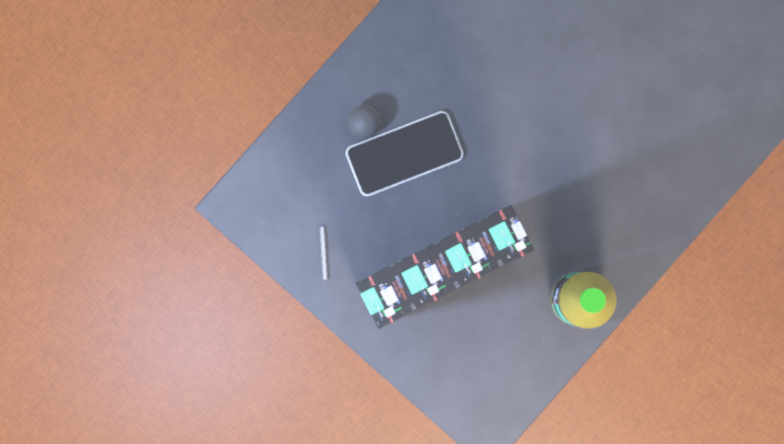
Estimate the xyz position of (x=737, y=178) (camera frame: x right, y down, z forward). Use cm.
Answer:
(45.0, -5.6, 231.5)

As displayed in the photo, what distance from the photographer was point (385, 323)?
6.636 feet

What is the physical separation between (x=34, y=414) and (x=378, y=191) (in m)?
1.181

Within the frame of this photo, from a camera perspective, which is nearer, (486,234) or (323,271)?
(486,234)

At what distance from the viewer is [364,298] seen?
202.3 cm

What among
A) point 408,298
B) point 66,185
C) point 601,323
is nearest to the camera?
point 408,298

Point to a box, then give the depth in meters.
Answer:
(445, 266), 2.025 meters

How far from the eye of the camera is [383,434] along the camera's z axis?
10.587ft

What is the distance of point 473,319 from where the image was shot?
2.305m

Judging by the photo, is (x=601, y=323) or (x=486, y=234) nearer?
(x=486, y=234)

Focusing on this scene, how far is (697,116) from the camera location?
2317 mm

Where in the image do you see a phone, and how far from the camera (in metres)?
[404,154], 2.302 metres

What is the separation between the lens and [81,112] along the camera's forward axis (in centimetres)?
323.7

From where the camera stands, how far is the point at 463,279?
202.5cm

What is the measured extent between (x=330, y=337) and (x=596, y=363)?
1.600 feet

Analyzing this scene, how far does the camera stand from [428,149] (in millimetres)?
2303

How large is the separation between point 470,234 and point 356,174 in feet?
1.031

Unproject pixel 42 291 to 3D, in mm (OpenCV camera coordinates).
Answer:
(-634, 127, 3226)

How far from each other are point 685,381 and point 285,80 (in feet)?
2.996
